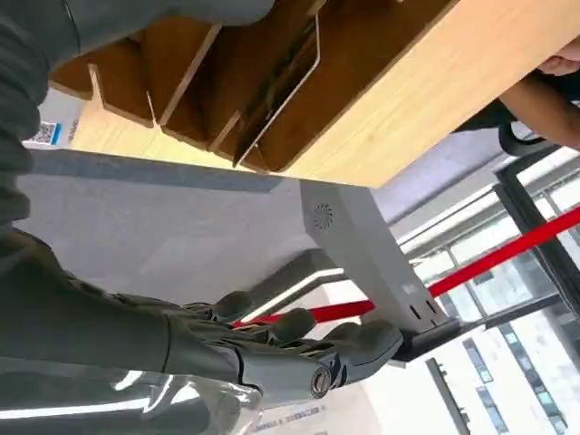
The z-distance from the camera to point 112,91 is 17 cm.
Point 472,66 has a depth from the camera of 41 cm.
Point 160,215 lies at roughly 206 cm from the camera.
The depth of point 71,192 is 169 cm.
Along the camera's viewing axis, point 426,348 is 101 cm out.
